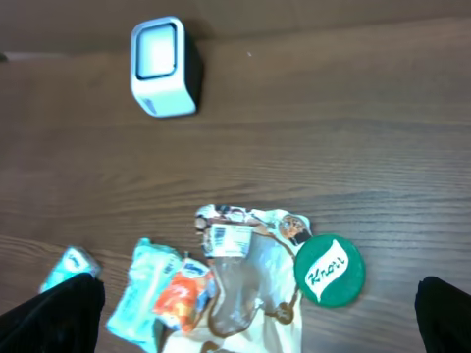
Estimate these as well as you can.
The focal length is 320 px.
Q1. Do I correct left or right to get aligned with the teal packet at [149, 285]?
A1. left

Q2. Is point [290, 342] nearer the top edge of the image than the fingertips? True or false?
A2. False

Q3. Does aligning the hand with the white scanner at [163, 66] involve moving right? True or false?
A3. False

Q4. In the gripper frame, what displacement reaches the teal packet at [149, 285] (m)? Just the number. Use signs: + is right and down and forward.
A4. [-0.149, 0.225, 0.236]

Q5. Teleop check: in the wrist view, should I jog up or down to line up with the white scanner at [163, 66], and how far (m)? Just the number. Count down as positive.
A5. -0.024

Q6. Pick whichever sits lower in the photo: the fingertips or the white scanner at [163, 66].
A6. The fingertips

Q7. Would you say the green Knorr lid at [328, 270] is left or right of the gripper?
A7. right

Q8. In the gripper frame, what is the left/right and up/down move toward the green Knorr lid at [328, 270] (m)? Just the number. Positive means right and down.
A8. [0.057, 0.128]

